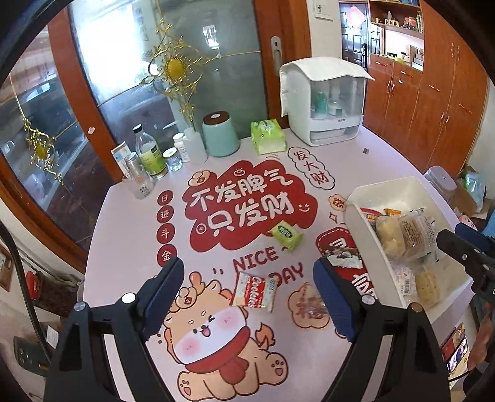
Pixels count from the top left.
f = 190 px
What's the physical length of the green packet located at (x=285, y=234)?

65 millimetres

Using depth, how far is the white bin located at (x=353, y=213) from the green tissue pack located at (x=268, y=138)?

356 millimetres

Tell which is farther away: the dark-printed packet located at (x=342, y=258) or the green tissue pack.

the green tissue pack

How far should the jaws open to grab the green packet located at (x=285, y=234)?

45 millimetres

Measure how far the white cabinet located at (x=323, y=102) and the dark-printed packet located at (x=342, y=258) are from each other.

463 millimetres

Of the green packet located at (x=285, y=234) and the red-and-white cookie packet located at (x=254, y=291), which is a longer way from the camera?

the green packet

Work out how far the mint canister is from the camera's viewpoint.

568 millimetres

